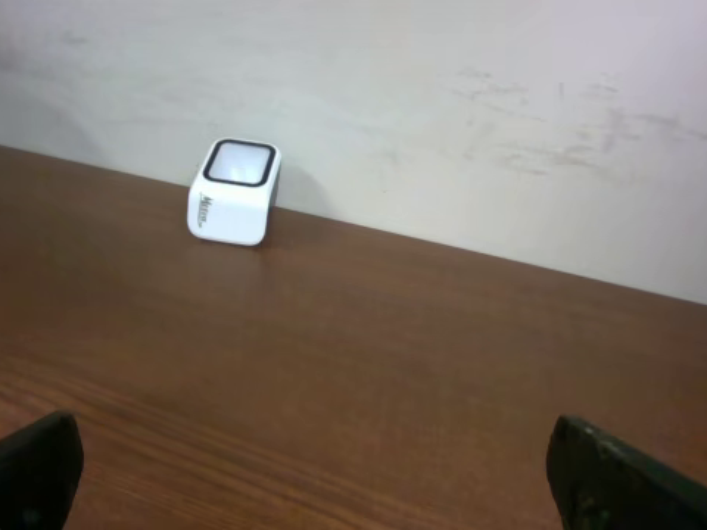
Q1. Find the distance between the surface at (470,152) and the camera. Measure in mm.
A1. The depth is 582 mm.

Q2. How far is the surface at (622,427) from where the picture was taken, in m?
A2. It's about 0.383 m away.

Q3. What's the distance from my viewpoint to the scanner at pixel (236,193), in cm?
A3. Maybe 52.1 cm.

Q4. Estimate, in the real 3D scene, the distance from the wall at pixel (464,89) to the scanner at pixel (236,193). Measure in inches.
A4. They're about 11.2 in apart.

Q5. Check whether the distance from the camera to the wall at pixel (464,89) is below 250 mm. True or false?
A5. false

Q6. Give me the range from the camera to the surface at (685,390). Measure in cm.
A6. I'd say 44.2 cm.

